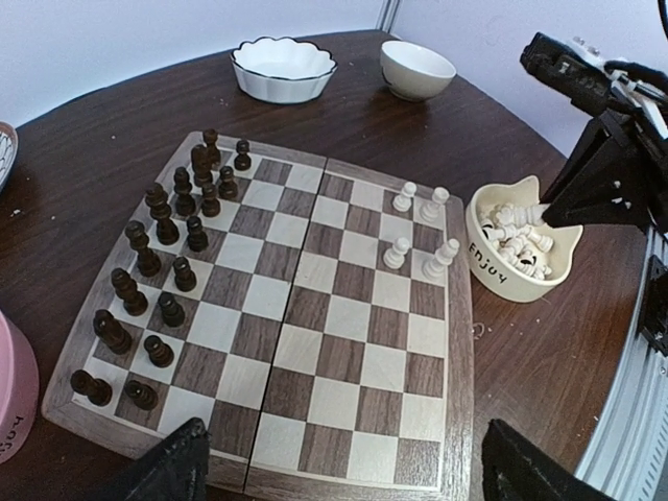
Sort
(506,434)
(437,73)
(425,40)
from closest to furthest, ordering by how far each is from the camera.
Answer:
(506,434) < (437,73) < (425,40)

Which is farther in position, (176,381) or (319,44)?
(319,44)

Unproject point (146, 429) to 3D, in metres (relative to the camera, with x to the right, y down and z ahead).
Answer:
(-0.117, 0.100, 0.170)

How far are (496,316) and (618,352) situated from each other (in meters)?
0.18

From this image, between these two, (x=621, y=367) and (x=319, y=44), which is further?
(x=319, y=44)

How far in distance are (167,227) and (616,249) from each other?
0.57 m

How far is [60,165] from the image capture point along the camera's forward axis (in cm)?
28.9

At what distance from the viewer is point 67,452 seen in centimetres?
16.2

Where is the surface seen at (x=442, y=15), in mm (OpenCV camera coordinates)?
(212, -532, 615)

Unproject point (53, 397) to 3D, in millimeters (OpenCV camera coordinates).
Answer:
(-187, 88, 162)

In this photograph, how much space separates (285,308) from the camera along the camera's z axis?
23.6 centimetres

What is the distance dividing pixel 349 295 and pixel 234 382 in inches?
3.98

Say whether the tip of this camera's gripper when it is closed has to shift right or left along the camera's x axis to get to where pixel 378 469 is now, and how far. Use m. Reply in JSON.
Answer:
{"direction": "right", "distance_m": 0.020}

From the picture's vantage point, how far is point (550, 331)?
0.31m

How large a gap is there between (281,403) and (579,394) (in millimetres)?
280

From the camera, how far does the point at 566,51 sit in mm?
134

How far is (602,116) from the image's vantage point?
17.9 cm

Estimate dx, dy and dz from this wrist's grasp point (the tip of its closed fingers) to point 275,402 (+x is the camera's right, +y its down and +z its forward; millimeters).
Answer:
(-43, 33, 106)

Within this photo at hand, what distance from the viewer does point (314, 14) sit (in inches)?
22.46

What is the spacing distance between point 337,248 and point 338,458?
15.3 cm

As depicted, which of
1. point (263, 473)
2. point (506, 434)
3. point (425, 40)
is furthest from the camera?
point (425, 40)

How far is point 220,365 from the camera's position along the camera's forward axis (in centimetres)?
20.4

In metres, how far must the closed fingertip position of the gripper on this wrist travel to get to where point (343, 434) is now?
0.12

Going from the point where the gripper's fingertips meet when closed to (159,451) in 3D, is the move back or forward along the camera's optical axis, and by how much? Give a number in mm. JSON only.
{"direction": "back", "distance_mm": 23}

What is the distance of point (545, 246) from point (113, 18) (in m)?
0.62

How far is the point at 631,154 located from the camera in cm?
15.3

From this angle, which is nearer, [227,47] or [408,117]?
[408,117]
